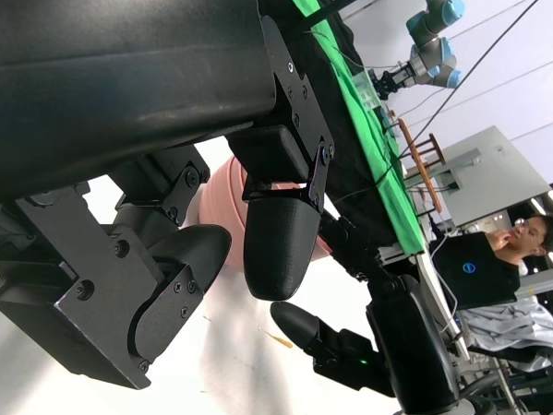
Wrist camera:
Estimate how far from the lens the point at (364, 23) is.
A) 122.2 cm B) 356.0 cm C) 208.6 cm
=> C
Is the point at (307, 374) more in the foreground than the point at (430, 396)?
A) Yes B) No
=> B
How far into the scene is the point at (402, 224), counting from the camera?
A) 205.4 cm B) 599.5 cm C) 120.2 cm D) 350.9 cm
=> C
